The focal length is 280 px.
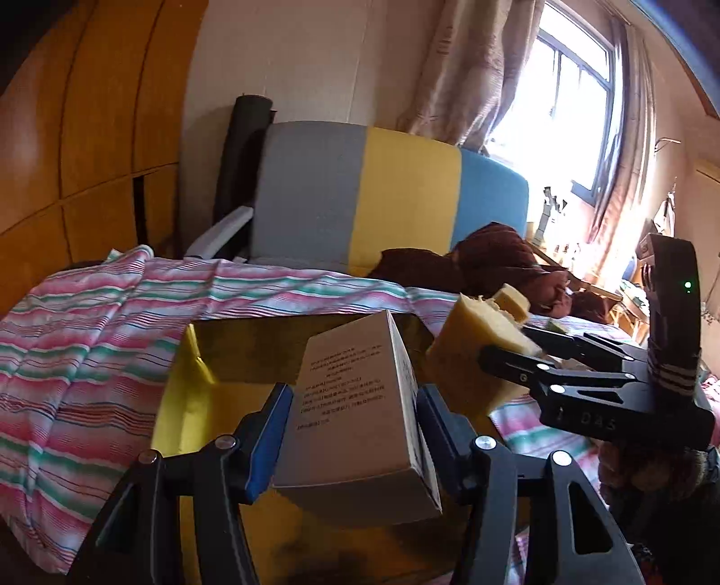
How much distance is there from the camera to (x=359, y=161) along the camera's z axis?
892mm

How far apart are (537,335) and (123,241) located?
119.2 cm

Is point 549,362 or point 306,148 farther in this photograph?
point 306,148

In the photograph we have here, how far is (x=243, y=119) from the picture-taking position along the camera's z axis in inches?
33.16

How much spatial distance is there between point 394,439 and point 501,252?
60.6cm

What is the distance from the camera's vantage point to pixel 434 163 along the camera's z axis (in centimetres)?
91.0

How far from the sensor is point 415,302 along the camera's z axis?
0.488m

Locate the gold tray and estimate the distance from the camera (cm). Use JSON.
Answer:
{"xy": [188, 404], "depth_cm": 23.3}

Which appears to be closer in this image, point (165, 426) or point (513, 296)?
point (165, 426)

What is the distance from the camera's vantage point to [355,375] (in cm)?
10.9

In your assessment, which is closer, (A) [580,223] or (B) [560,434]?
(B) [560,434]

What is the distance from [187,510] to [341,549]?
0.127 metres

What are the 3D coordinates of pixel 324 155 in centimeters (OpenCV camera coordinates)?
(-10.8, -57.7, 87.8)

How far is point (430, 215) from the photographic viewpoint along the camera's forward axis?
38.06 inches

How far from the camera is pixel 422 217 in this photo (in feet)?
3.174

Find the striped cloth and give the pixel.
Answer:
[67, 359]

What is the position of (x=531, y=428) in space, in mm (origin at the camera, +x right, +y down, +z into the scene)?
(219, 140, 270)

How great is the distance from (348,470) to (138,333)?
14.83 inches

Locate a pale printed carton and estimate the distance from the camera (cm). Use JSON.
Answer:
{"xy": [356, 423], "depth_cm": 8.6}

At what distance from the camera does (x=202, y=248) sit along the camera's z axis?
0.595m
